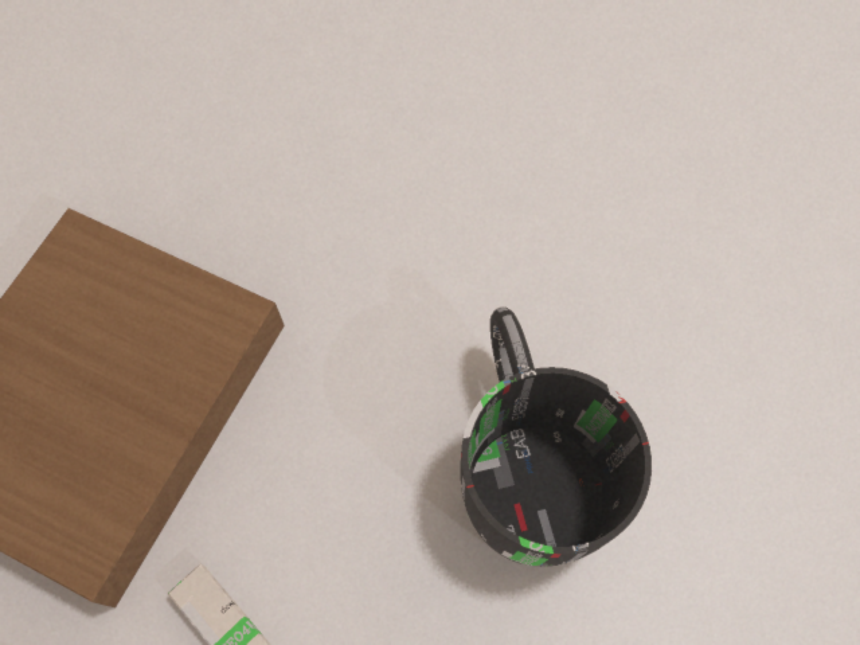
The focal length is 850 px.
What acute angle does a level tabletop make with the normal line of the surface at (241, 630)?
90°.
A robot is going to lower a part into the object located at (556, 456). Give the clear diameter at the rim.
0.07 m.
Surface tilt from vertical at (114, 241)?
90°.
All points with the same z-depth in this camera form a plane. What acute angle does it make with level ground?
23°.
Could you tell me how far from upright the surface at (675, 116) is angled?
90°.
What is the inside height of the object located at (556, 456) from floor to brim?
0.07 m.
